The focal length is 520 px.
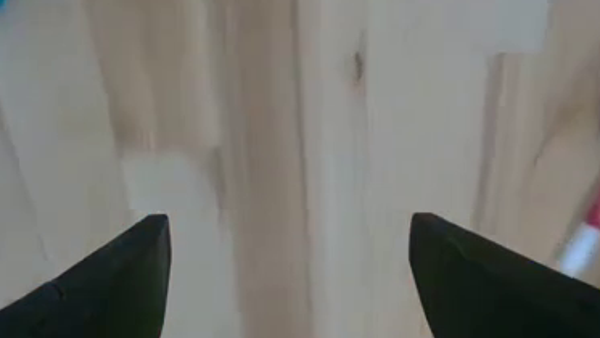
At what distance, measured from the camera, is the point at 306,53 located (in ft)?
0.67

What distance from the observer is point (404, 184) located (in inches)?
9.42

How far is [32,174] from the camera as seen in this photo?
0.696ft

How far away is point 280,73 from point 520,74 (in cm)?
9.8

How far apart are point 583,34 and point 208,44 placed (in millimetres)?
148

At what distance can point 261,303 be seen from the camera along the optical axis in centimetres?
26.2

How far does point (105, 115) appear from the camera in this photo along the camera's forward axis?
204 mm

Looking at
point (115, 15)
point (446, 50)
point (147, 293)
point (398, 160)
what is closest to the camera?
point (147, 293)

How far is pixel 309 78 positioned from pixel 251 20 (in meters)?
0.03

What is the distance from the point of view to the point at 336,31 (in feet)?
0.66

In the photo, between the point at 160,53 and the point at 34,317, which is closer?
the point at 34,317

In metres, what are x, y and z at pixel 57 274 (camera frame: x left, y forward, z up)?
(0.115, 0.238, -0.050)

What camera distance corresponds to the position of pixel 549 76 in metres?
0.22

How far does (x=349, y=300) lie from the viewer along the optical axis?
0.27m

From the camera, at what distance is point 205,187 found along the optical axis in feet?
0.74

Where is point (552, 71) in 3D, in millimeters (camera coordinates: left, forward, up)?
(-102, 222, 40)

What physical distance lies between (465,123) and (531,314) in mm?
165

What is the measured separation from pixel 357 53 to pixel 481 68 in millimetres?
51

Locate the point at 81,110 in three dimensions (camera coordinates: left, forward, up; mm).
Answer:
(89, 202, 24)

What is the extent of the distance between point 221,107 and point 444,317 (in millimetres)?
137

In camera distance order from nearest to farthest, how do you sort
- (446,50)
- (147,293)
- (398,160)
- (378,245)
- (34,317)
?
(34,317) < (147,293) < (446,50) < (398,160) < (378,245)

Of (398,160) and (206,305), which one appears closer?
(398,160)
